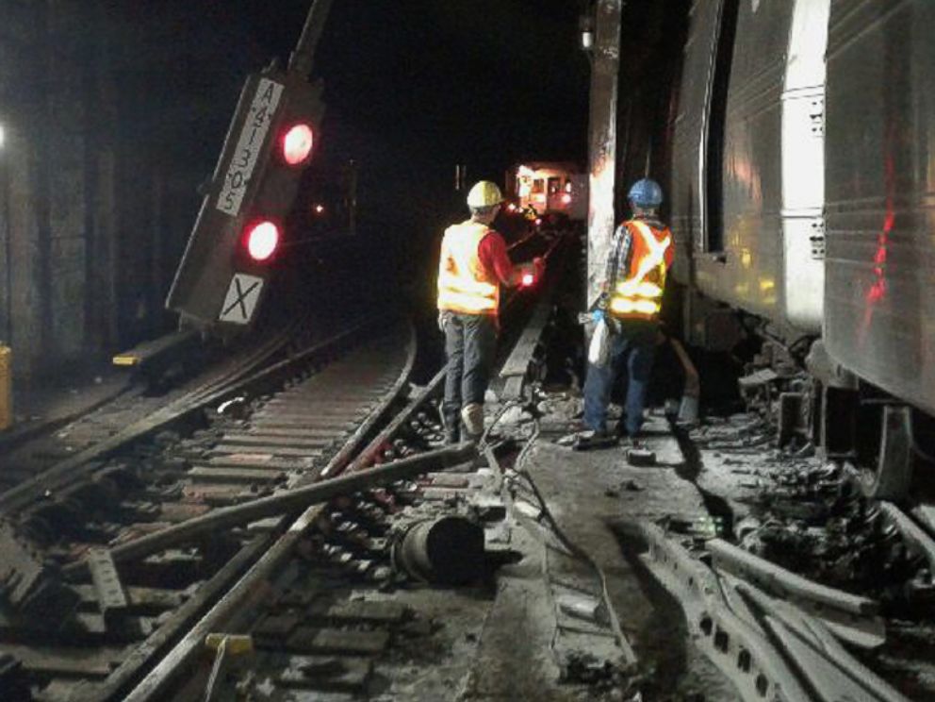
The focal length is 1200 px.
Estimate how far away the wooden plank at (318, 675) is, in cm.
488.3
